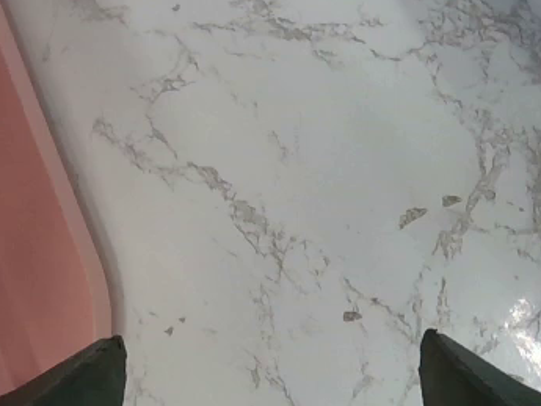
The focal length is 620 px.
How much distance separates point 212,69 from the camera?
372 mm

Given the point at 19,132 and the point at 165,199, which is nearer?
the point at 165,199

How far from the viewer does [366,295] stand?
32.1 centimetres

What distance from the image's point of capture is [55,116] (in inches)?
17.26

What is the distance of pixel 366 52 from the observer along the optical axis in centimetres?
32.4

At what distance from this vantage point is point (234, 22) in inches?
14.38

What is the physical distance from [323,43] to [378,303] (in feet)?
0.46

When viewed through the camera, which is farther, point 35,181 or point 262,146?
point 35,181

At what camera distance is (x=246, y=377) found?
1.172 feet

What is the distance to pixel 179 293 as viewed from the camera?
38.2cm

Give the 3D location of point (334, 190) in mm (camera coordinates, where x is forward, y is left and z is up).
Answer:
(331, -34, 6)

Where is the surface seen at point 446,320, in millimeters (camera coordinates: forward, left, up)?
(300, -87, -58)

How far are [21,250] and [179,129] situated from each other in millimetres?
139

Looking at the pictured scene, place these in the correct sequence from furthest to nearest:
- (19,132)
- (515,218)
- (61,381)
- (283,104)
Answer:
(19,132) → (283,104) → (515,218) → (61,381)

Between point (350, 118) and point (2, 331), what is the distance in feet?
0.93

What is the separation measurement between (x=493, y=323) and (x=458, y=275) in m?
0.03

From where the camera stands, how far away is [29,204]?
1.345ft

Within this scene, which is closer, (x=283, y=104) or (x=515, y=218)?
(x=515, y=218)

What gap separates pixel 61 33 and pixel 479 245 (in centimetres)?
31.3

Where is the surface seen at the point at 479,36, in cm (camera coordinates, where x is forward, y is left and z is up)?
(29.6, -9.8, 7.7)

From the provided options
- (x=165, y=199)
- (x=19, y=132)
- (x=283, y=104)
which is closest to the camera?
(x=283, y=104)

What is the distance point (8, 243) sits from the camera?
1.378 feet

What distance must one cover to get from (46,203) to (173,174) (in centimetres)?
8.8
